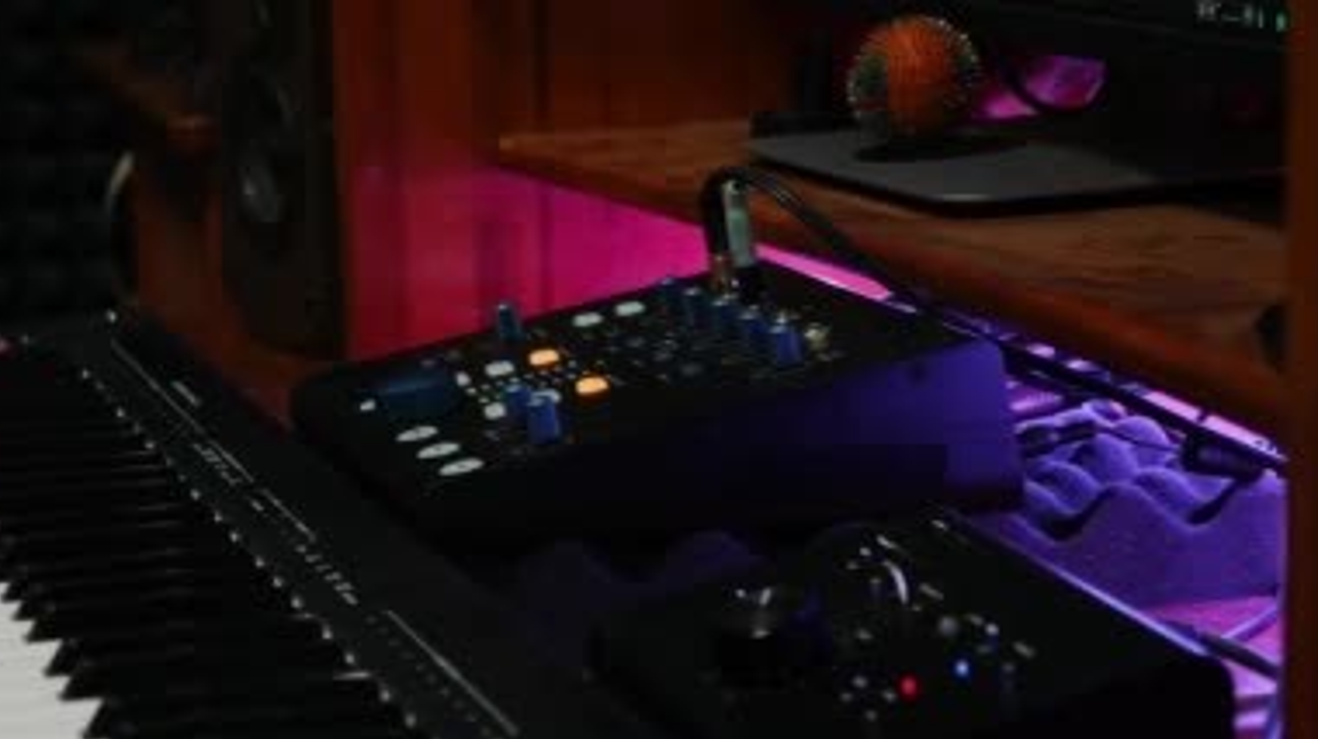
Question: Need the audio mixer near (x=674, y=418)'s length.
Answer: 0.2 m

